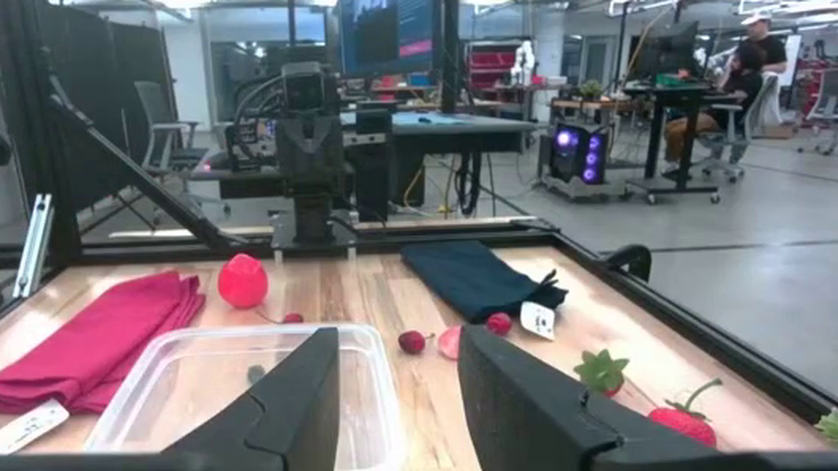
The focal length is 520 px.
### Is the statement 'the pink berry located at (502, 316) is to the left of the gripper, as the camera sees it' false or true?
false

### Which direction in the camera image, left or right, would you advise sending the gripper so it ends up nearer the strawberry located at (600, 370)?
right

